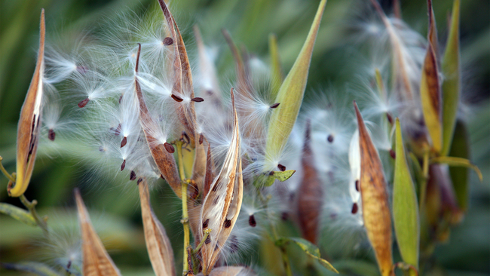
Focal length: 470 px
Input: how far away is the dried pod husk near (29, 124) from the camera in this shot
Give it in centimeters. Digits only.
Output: 20.2
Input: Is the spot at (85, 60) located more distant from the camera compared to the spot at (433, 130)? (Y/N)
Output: N
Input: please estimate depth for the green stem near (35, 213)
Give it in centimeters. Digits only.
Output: 20.7
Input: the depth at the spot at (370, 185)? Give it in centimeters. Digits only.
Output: 21.5
